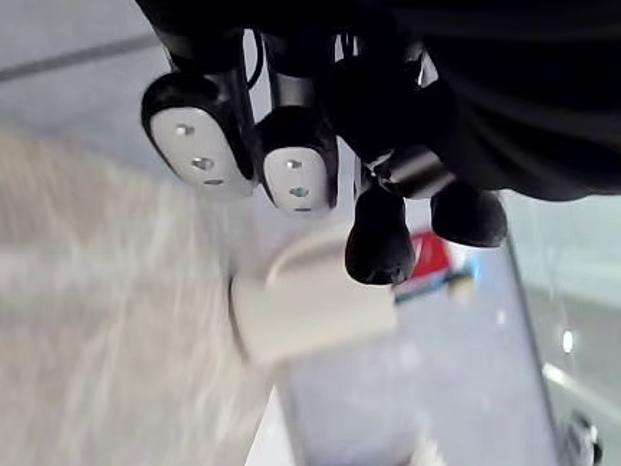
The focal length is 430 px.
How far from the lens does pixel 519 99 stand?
60 mm

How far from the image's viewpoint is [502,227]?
10.2 cm

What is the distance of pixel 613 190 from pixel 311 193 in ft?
0.215

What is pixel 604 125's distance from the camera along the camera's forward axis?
2.25 inches

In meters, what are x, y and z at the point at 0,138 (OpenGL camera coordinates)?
(-0.085, 0.026, -0.133)

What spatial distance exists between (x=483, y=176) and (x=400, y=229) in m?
0.040

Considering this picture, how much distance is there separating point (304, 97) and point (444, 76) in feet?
0.137

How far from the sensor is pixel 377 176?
3.96 inches

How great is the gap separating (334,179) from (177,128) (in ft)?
0.119

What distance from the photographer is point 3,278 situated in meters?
0.122

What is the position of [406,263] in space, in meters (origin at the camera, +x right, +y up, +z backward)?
(0.026, -0.008, -0.114)

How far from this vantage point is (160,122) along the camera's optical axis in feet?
0.314

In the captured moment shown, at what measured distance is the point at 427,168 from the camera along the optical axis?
0.300ft

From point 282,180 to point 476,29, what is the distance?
0.059 m

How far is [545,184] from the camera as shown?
0.239 feet

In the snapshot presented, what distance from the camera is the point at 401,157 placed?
0.092m

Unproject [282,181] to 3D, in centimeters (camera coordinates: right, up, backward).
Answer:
(-0.6, 1.2, -10.6)
